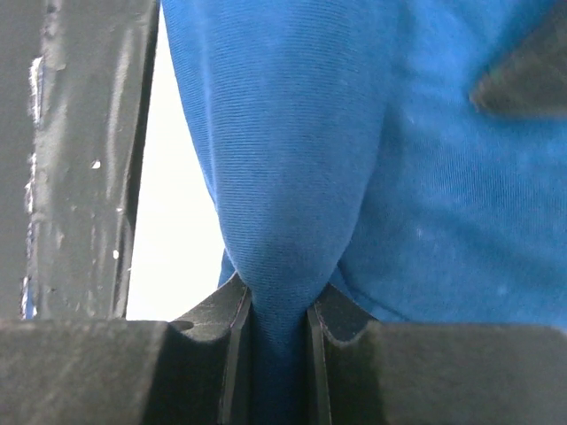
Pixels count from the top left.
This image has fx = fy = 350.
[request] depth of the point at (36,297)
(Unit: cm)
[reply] From where the picture was taken, the point at (36,297) is about 21.9 cm away.
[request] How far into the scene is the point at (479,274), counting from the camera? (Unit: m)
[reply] Measured from the camera, the point at (479,274) is 0.139 m away.
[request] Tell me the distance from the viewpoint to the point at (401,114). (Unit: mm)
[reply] The distance between the lens and the point at (401,114) is 129 mm.
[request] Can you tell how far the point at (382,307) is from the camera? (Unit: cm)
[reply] The range from the camera to the point at (382,307) is 14.9 cm.
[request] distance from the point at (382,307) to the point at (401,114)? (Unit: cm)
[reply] As the crow flies, the point at (382,307) to the point at (401,114) is 7.9 cm.
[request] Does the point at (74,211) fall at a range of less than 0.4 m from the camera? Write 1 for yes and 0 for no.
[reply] 1
